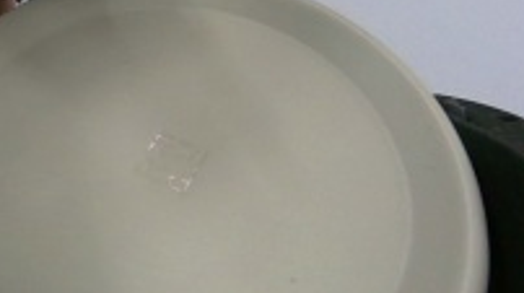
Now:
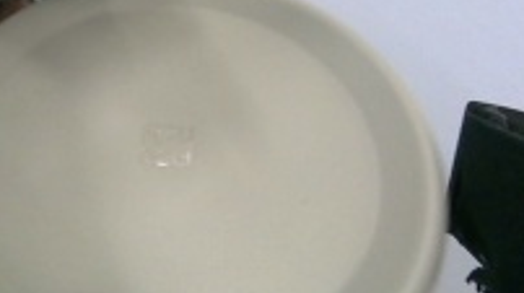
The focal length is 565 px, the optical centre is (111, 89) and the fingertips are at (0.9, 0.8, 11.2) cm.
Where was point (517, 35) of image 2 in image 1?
[508, 32]
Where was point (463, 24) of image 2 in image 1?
[454, 22]
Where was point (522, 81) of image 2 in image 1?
[515, 80]
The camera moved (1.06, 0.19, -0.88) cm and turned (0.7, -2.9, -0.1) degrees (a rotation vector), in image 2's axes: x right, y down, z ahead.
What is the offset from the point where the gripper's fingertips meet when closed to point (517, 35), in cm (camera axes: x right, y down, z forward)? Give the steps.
Match in image 1: (508, 32)
Lens distortion: small
With the camera's turn undone = (508, 32) rotated by (-0.7, 2.9, 0.1) degrees = (552, 38)
Shift in x = 552 - 517 = 35 px
Pixels from centre = 552 - 111 = 441 px
Depth = (focal length * move right - pixels from centre * move ahead) / shift = (565 * 1.06 - 441 * (-0.88)) / 35 = (598.9 - (-388.08)) / 35 = 986.98 / 35 = 28.2 cm
Right of the camera ~ 20.5 cm
Down from the camera ~ -2.8 cm
From the fingertips = (right, down, depth) - fingertips = (20.5, -2.8, 28.2) - (0.9, 0.8, 11.2) = (19.6, -3.6, 17.0) cm
Is that point where the fingertips would close? no
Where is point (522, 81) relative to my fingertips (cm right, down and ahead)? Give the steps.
Match in image 1: (515, 80)
Lens distortion: small
With the camera's turn undone = (515, 80) rotated by (-0.7, 2.9, 0.1) degrees = (560, 87)
Shift in x = 560 - 522 = 38 px
Pixels from centre = 560 - 111 = 449 px
Depth = (focal length * move right - pixels from centre * move ahead) / shift = (565 * 1.06 - 449 * (-0.88)) / 38 = (598.9 - (-395.12)) / 38 = 994.02 / 38 = 26.2 cm
Right of the camera ~ 19.3 cm
Down from the camera ~ -0.4 cm
From the fingertips = (right, down, depth) - fingertips = (19.3, -0.4, 26.2) - (0.9, 0.8, 11.2) = (18.4, -1.2, 15.0) cm
Is that point where the fingertips would close? no
